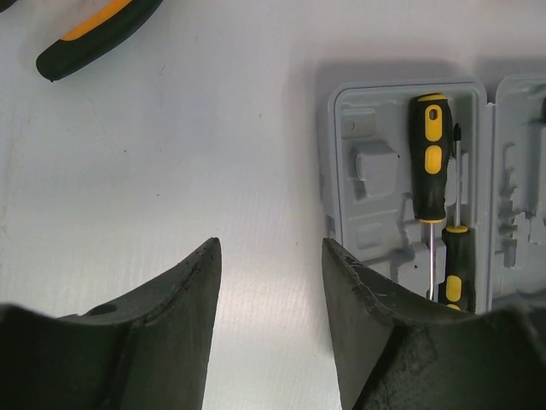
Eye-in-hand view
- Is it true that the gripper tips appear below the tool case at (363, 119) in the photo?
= yes
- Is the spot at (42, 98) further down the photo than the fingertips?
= no
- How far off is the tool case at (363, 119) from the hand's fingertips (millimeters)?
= 117
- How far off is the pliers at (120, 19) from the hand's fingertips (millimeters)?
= 128
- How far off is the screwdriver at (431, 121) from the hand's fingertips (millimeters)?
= 139
